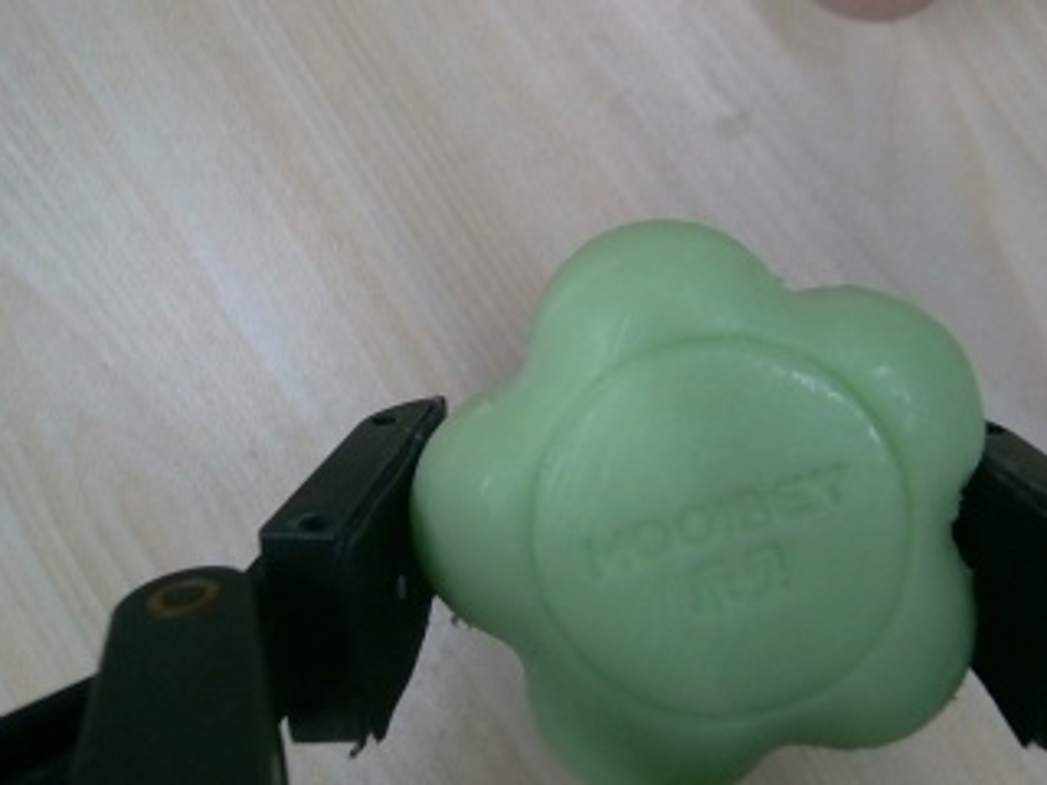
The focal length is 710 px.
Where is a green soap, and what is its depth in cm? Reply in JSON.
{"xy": [685, 498], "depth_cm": 6.7}
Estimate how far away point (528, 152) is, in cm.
14.8
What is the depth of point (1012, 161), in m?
0.153
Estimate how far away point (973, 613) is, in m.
0.077
